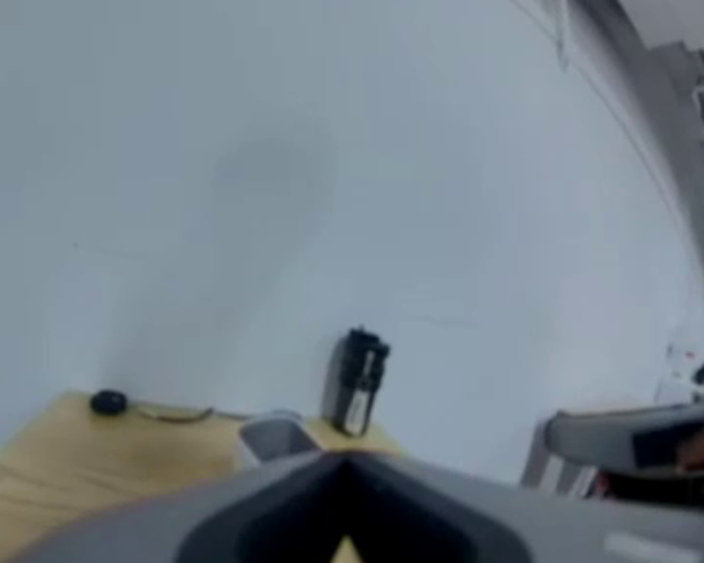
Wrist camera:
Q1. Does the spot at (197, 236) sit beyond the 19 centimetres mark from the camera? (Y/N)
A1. Y.

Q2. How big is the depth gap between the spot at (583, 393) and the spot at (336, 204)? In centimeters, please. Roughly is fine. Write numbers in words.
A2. Forty-nine centimetres.

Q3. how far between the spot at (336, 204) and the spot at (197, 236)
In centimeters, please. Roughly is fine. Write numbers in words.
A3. Twenty-five centimetres.

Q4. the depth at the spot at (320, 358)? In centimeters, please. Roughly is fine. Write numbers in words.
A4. Fifty-four centimetres.

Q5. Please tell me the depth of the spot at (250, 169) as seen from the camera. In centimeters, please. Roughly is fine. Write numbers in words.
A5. Forty-eight centimetres.

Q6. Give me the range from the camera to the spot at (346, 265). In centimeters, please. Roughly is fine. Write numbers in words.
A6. Fifty-six centimetres.

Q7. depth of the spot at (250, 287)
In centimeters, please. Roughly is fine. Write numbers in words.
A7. Forty-nine centimetres.

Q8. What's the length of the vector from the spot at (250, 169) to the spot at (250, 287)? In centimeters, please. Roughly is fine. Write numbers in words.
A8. Twenty centimetres.

